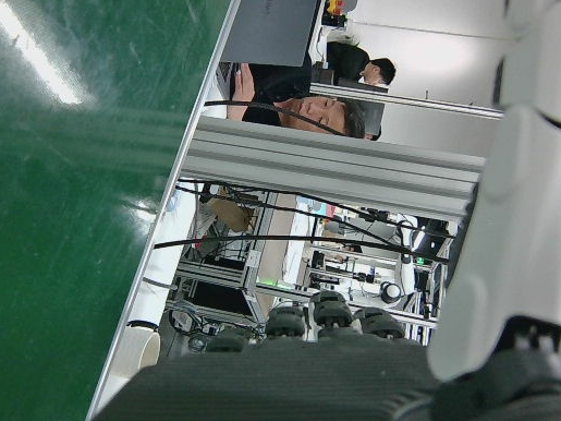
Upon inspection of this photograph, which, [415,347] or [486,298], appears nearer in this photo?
[486,298]

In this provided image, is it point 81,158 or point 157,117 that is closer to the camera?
point 81,158

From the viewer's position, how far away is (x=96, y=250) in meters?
0.262

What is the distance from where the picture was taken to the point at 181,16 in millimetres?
313

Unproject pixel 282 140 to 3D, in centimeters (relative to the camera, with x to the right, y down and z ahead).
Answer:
(0.2, -7.1, 51.2)

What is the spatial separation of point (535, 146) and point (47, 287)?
0.205m

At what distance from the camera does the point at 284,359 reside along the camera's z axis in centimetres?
10.6

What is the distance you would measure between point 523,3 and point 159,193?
266mm

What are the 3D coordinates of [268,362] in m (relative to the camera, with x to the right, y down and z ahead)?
(-0.002, 0.031, 0.105)

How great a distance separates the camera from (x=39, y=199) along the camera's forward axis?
20.6 cm

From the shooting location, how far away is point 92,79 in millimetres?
229

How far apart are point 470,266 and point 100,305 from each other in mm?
230

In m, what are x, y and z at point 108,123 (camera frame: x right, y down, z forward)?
(-0.085, -0.043, 0.250)

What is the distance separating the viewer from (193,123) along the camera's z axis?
37.3 cm

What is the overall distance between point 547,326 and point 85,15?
20.9 centimetres

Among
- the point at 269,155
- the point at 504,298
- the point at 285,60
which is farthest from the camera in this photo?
the point at 285,60

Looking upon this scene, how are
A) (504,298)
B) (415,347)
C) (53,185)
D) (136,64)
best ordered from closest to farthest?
(504,298), (415,347), (53,185), (136,64)

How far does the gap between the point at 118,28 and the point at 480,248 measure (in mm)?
211

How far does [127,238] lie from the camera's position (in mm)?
296

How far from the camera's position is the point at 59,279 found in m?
0.232

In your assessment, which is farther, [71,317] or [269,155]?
[269,155]

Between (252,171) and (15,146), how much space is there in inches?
12.89

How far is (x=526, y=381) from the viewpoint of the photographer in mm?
80
